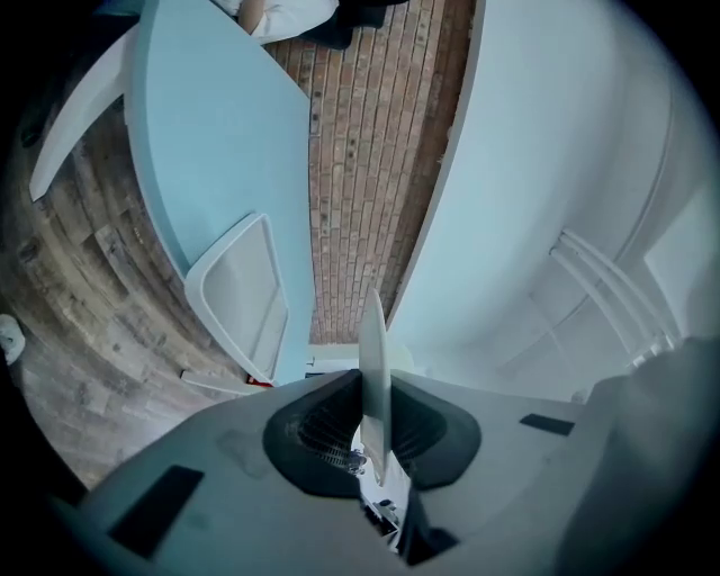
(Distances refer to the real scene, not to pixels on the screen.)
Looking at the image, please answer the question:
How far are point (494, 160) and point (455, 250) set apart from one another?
58.0 centimetres

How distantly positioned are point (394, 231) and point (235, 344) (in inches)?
39.94

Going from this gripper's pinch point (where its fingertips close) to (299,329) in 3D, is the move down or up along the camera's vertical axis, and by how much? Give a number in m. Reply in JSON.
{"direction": "down", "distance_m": 0.148}

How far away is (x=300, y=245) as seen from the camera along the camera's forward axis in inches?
29.32

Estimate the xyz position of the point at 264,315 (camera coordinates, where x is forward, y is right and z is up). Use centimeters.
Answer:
(34.2, -21.4, -6.2)

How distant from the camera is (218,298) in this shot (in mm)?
185

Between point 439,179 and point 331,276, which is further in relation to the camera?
point 331,276

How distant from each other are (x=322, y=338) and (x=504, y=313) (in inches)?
87.27

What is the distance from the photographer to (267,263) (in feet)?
1.173

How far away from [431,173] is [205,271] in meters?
1.043

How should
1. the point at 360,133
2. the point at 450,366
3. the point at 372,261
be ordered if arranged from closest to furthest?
the point at 360,133, the point at 372,261, the point at 450,366

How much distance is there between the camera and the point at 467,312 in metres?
1.578

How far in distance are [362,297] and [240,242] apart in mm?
1236

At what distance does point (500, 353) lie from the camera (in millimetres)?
1957

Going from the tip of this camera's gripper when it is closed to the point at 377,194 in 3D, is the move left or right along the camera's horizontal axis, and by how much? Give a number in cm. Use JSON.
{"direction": "right", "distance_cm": 7.5}

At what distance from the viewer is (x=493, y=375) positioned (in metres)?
1.992

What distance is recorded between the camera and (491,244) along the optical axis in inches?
39.52

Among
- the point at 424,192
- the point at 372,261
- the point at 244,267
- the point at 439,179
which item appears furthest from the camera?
the point at 372,261

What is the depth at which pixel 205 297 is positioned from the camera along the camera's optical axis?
156mm

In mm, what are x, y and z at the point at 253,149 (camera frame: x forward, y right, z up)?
(242, -211, 270)

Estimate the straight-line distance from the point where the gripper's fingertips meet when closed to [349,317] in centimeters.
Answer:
154.7

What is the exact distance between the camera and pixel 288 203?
1.697 feet

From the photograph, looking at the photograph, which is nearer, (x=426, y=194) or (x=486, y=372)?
(x=426, y=194)

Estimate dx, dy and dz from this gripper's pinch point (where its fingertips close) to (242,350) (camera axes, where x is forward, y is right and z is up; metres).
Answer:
(0.128, -0.206, -0.051)

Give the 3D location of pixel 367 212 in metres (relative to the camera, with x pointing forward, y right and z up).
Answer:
(0.936, 0.028, 0.438)

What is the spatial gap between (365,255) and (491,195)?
0.867 meters

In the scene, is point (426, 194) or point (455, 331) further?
point (455, 331)
